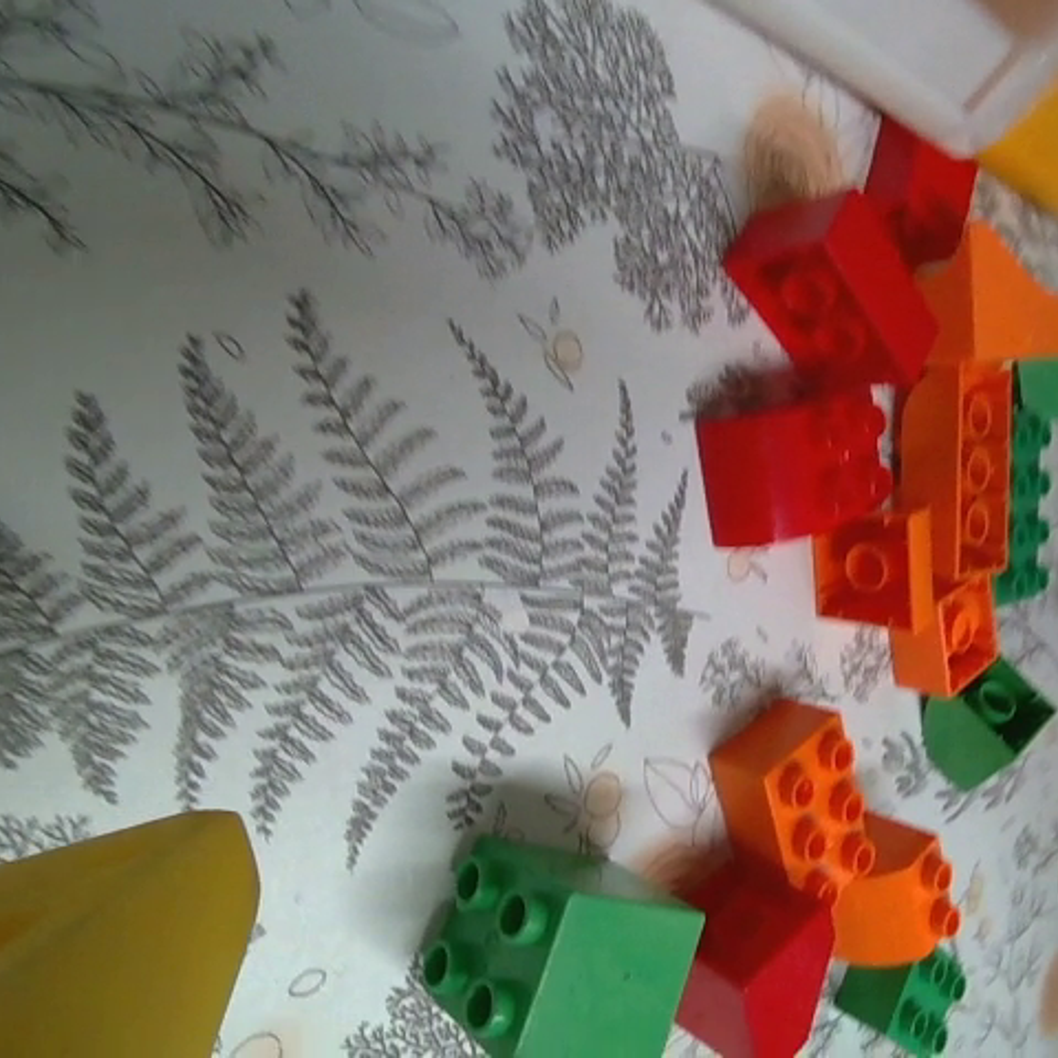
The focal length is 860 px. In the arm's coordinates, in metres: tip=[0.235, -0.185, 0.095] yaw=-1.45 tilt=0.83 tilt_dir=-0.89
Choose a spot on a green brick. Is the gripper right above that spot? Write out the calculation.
Green brick: at (558, 962)
Spot straight below the gripper: (345, 710)
Offset right in the picture: about 0.024 m
Offset up in the picture: about -0.043 m
Picture right, in the arm's axes = (cos(yaw), sin(yaw)) = (cos(-1.45), sin(-1.45)) = (0.121, -0.993)
Picture up, in the arm's axes = (-sin(yaw), cos(yaw)) = (0.993, 0.121)
Move = offset right * picture right + offset up * picture up = 0.024 * (0.121, -0.993) + (-0.043) * (0.993, 0.121) = (-0.040, -0.029) m
Goal = tip + move = (0.235, -0.185) + (-0.040, -0.029) = (0.195, -0.214) m
Length of the move = sqrt((-0.040)^2 + (-0.029)^2) = 0.049 m
Lined up (within 0.02 m)? 0.049 >= 0.02, so no
